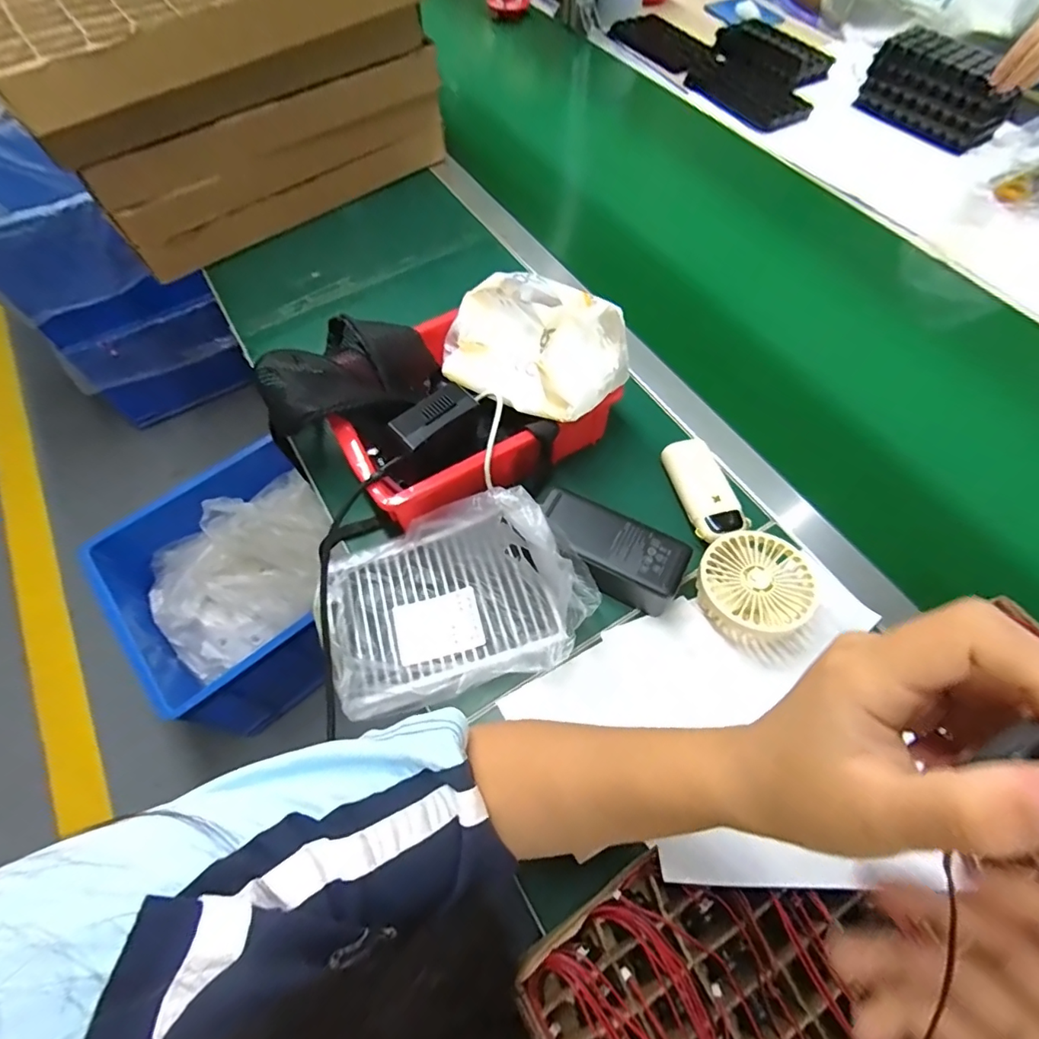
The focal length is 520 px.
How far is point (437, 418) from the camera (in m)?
0.418
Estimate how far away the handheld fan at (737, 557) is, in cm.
45.0
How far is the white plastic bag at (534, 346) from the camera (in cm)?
45.5
